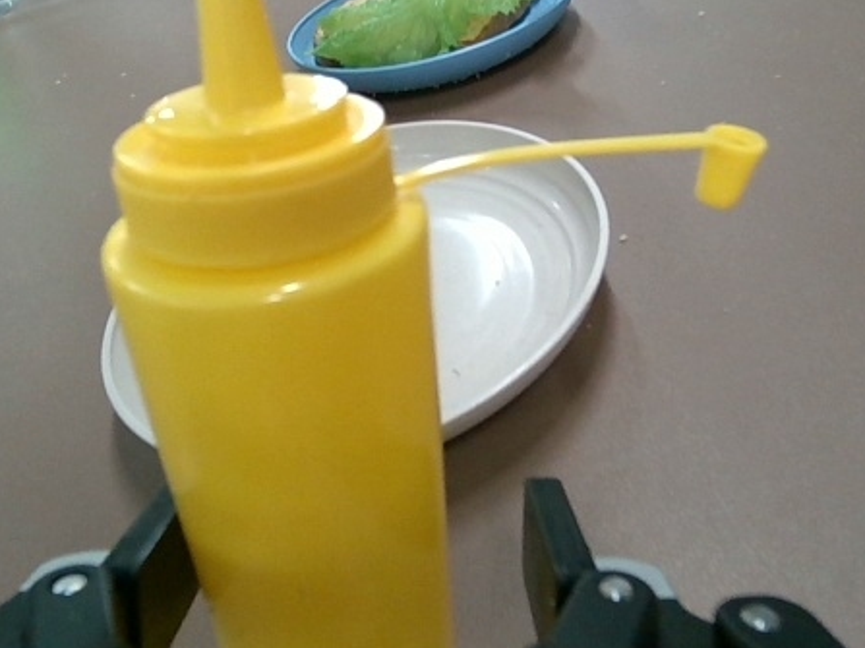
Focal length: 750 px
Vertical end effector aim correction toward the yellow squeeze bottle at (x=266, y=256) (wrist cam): Up.
